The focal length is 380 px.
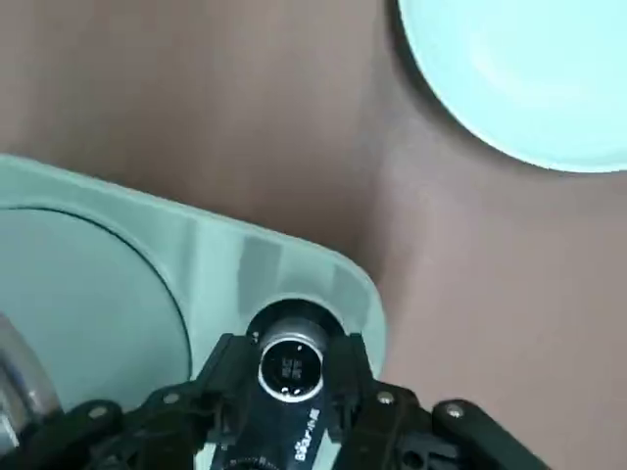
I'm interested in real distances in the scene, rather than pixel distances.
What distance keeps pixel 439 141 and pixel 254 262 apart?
0.419ft

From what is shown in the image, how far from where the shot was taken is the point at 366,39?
215 millimetres

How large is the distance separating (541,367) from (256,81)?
246 millimetres

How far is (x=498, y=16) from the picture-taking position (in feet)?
0.67

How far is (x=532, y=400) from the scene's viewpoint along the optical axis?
23.6 cm

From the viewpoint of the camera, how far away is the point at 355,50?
217mm

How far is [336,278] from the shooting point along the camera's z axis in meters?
0.18

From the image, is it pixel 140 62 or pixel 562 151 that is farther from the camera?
pixel 140 62

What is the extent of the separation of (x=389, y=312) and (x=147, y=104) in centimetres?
19.7

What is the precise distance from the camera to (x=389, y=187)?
22.6cm

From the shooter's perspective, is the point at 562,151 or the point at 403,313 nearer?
the point at 562,151

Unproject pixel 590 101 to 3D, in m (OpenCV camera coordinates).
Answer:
(0.148, -0.075, 0.204)

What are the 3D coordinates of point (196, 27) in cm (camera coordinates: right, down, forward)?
(-7.1, -12.5, 22.2)

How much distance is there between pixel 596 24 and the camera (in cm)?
19.9

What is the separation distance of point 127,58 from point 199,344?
17.6cm

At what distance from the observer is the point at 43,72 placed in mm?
233

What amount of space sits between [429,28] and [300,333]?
6.76 inches

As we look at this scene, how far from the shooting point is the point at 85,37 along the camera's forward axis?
0.23 metres

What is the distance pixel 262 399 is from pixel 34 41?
0.828 feet

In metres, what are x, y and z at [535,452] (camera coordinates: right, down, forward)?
(0.140, 0.137, 0.240)

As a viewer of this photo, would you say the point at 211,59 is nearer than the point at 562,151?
No
